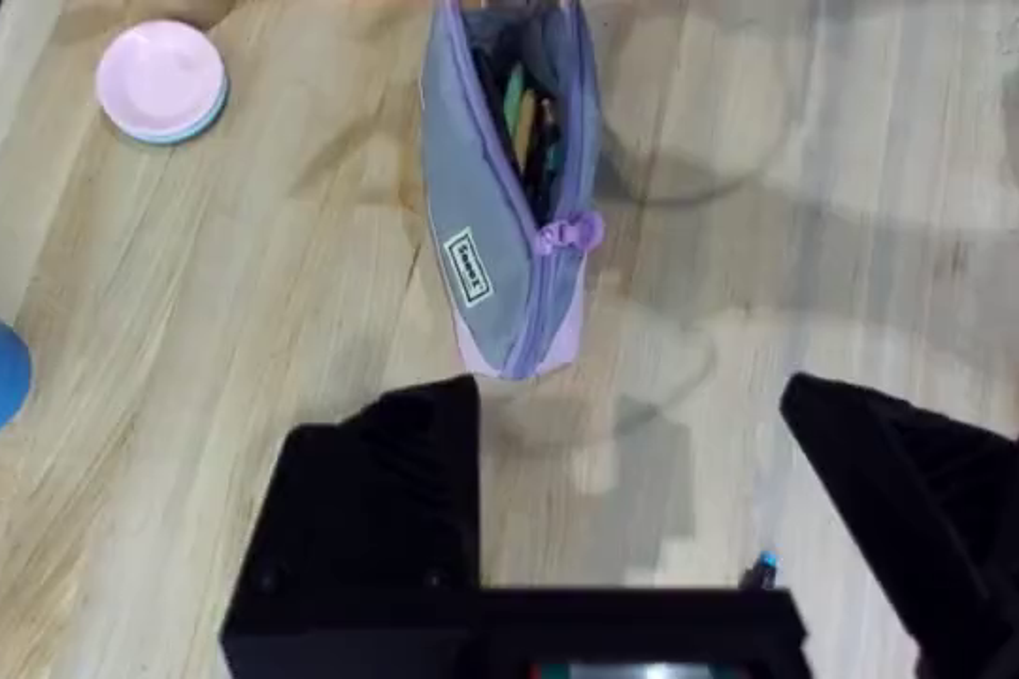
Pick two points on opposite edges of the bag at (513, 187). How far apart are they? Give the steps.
True span ≈ 9.1 cm
Edges: (428, 191), (592, 185)
Apparent span = sqrt((592 - 428)^2 + (191 - 185)^2) = 164 px
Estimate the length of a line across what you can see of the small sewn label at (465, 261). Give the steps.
True span ≈ 3.9 cm
Edges: (456, 236), (481, 301)
Apparent span = sqrt((481 - 456)^2 + (301 - 236)^2) = 70 px
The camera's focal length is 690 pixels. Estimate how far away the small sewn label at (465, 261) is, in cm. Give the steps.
Depth = focal length * true span / apparent span = 690 * 3.9 / 70 = 38.4 cm
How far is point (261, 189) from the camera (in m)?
0.441
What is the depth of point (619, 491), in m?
0.409
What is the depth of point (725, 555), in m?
0.403
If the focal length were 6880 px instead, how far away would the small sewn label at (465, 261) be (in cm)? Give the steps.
Depth = focal length * true span / apparent span = 6880 * 3.9 / 70 = 383.3 cm
